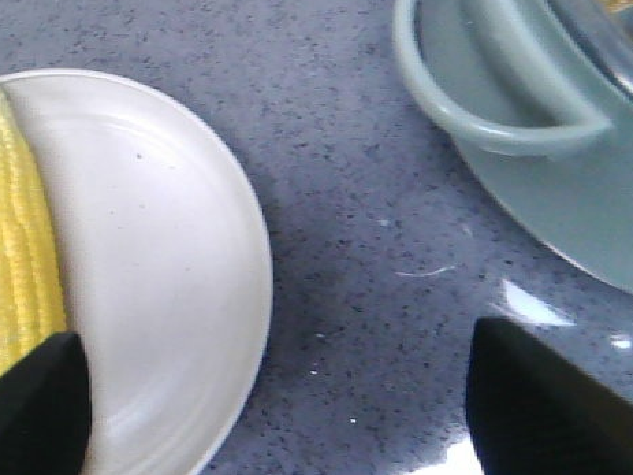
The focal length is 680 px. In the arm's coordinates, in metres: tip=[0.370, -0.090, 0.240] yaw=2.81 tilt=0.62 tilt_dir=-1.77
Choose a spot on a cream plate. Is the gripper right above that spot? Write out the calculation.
Cream plate: at (166, 256)
Spot straight below the gripper: (305, 367)
Offset right in the picture ≈ -0.062 m
Offset up in the picture ≈ 0.047 m
Picture right, in the arm's axes = (cos(yaw), sin(yaw)) = (cos(2.81), sin(2.81)) = (-0.946, 0.326)
Picture up, in the arm's axes = (-sin(yaw), cos(yaw)) = (-0.326, -0.946)
Move = offset right × picture right + offset up × picture up = -0.062 × (-0.946, 0.326) + 0.047 × (-0.326, -0.946) = (0.043, -0.065) m
Target = tip + move = (0.370, -0.090) + (0.043, -0.065) = (0.413, -0.155) m
Distance to move = √(0.043² + (-0.065)²) = 0.078 m
Lined up (within 0.02 m)? 0.078 ≥ 0.02, so no
